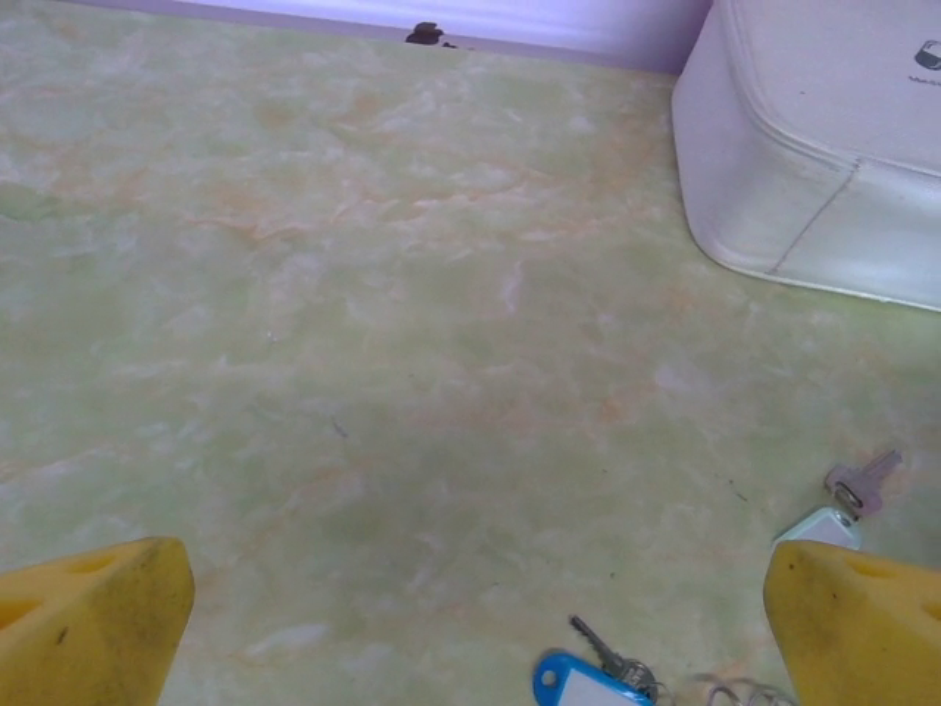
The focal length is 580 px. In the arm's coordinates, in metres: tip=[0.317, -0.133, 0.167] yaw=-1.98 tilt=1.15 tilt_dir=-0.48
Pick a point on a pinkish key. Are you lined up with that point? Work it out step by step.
Pinkish key: pixel (860, 478)
Going straight down, the gripper lands at: (416, 667)
Gap right in the image ≈ 0.217 m
Gap up in the image ≈ 0.091 m
Image right, in the arm's axes = (cos(yaw), sin(yaw)) = (cos(-1.98), sin(-1.98)) = (-0.398, -0.917)
Image up, in the arm's axes = (-sin(yaw), cos(yaw)) = (0.917, -0.398)
Move = gap right * image right + gap up * image up = 0.217 * (-0.398, -0.917) + 0.091 * (0.917, -0.398) = (-0.003, -0.235) m
Target = tip + move = (0.317, -0.133) + (-0.003, -0.235) = (0.314, -0.368) m
Length of the move = sqrt((-0.003)^2 + (-0.235)^2) = 0.235 m
Lined up (within 0.02 m)? 0.235 >= 0.02, so no
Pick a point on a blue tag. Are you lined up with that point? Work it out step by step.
Blue tag: pixel (588, 684)
Going straight down, the gripper lands at: (416, 667)
Gap right in the image ≈ 0.066 m
Gap up in the image ≈ -0.004 m
Image right, in the arm's axes = (cos(yaw), sin(yaw)) = (cos(-1.98), sin(-1.98)) = (-0.398, -0.917)
Image up, in the arm's axes = (-sin(yaw), cos(yaw)) = (0.917, -0.398)
Move = gap right * image right + gap up * image up = 0.066 * (-0.398, -0.917) + (-0.004) * (0.917, -0.398) = (-0.030, -0.059) m
Target = tip + move = (0.317, -0.133) + (-0.030, -0.059) = (0.287, -0.192) m
Length of the move = sqrt((-0.030)^2 + (-0.059)^2) = 0.066 m
Lined up (within 0.02 m)? 0.066 >= 0.02, so no
